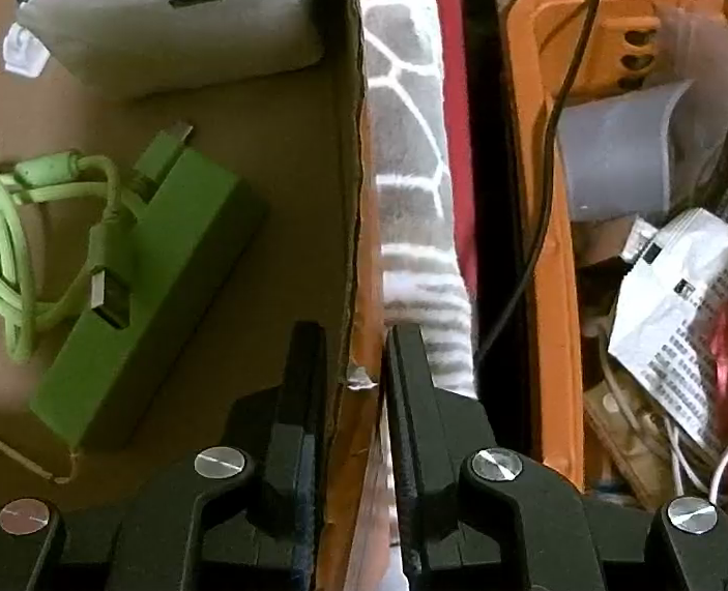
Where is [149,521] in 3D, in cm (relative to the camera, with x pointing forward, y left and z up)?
(7.5, 2.7, -3.0)

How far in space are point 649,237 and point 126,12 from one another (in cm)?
21.3

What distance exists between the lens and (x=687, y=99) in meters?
0.25

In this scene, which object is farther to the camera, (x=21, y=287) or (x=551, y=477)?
(x=21, y=287)

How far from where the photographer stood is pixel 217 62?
0.19 m

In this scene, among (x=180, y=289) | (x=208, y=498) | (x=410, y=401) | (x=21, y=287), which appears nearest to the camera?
(x=208, y=498)

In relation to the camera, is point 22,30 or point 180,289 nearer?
point 180,289

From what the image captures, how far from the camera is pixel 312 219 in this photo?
0.644 feet

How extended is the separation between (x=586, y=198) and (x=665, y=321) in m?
0.07

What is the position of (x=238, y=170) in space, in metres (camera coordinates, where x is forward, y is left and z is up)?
(0.205, 0.041, 0.041)

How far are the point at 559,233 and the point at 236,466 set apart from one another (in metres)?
0.20

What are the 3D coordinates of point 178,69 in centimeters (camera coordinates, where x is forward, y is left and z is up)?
(19.5, 6.2, 7.3)

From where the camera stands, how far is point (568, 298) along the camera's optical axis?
0.828 feet

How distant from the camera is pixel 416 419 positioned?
97 mm

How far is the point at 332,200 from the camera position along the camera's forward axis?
0.20m

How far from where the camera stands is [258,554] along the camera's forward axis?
0.08 metres

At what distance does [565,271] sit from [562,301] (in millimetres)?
14

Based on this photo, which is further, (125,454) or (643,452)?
(643,452)

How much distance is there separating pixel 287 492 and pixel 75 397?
11.5 centimetres

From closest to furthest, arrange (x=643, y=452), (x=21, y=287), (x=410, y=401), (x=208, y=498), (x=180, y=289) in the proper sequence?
(x=208, y=498) → (x=410, y=401) → (x=180, y=289) → (x=21, y=287) → (x=643, y=452)

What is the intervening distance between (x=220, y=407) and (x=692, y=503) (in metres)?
0.14

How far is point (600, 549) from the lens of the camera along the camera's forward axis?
0.250 ft

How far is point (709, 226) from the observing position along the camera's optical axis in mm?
240
